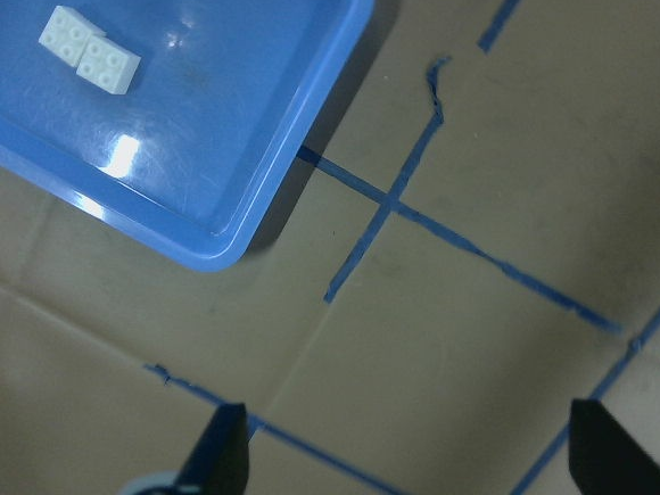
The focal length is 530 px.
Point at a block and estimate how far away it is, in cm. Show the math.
Location: (66, 34)
Endpoints: (56, 54), (83, 17)
Apparent size = sqrt((83 - 56)^2 + (54 - 17)^2) = 46 px
Actual size: about 3.5 cm
Distance = focal length * actual size / apparent size = 530 * 3.5 / 46 = 40.3 cm
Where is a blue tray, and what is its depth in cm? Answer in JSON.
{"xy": [244, 34], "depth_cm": 40.2}
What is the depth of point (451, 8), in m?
0.386
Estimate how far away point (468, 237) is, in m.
0.424
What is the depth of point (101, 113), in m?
0.426
